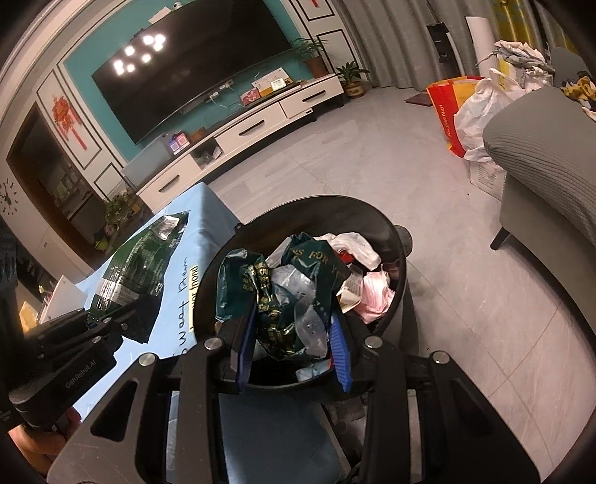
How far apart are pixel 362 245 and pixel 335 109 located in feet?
6.747

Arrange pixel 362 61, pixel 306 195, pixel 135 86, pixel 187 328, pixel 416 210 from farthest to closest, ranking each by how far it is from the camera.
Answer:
1. pixel 362 61
2. pixel 135 86
3. pixel 306 195
4. pixel 416 210
5. pixel 187 328

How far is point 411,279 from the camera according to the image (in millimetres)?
586

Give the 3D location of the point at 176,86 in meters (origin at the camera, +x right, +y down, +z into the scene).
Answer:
(-1.027, -1.348, 1.442)

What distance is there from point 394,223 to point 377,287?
57.5 centimetres

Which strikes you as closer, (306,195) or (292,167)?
(306,195)

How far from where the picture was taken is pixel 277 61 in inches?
64.56

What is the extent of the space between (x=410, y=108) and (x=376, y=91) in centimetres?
75.9

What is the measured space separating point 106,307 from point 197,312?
0.363 feet

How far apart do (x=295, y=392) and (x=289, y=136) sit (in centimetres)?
192.7

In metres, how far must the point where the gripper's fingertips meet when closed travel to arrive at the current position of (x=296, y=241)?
0.037

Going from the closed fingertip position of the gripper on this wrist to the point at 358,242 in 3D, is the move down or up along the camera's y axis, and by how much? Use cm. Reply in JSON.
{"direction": "up", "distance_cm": 3.6}

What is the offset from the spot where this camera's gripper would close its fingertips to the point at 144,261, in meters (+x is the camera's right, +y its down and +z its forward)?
(-0.123, -0.021, 0.028)

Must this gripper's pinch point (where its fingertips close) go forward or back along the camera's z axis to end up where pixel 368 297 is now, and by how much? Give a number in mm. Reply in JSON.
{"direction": "forward", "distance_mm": 106}

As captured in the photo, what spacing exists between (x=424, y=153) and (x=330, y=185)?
50.0 centimetres

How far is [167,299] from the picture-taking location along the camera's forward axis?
28.4 cm

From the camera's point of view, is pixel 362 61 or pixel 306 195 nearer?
pixel 306 195

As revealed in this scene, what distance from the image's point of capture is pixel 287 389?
13.6 cm

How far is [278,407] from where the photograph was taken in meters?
0.228

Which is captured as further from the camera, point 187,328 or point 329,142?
point 329,142

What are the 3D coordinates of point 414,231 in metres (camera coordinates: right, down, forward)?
(0.394, -0.036, 0.685)

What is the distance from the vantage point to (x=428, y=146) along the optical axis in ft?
3.096

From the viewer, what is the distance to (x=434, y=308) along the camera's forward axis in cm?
49.7

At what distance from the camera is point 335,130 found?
1.516m

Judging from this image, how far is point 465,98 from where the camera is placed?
22.93 inches

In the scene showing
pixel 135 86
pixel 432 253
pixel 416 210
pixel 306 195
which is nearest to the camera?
pixel 432 253

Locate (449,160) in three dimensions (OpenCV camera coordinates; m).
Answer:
(0.698, -0.370, 0.815)
